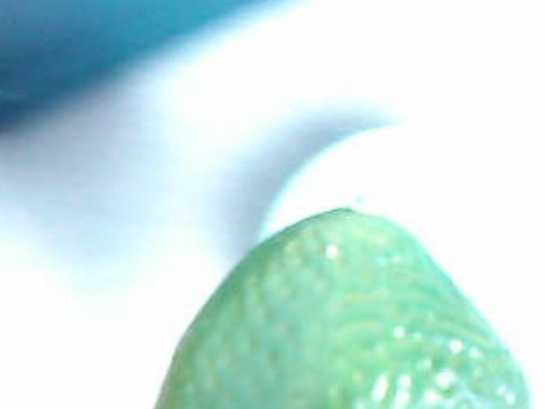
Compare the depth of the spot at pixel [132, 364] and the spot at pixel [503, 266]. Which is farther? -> spot at pixel [503, 266]
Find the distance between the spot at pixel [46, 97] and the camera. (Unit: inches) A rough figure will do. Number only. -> 12
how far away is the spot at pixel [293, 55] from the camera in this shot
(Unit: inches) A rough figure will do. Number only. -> 13
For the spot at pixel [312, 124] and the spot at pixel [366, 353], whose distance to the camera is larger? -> spot at pixel [312, 124]
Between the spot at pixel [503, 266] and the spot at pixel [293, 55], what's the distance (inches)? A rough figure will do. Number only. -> 5
